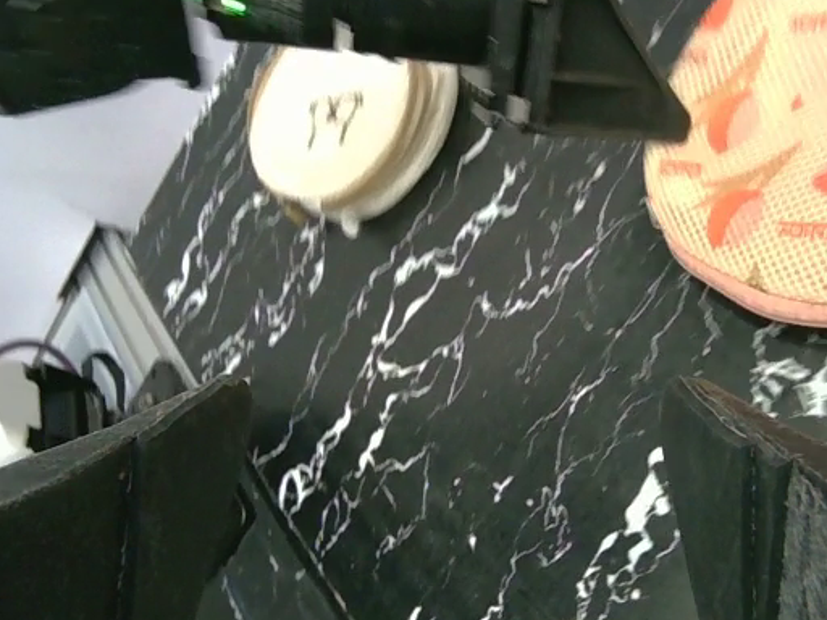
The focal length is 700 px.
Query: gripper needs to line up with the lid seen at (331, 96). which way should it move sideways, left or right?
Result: Left
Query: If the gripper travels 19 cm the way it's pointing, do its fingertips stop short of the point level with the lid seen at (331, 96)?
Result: Yes
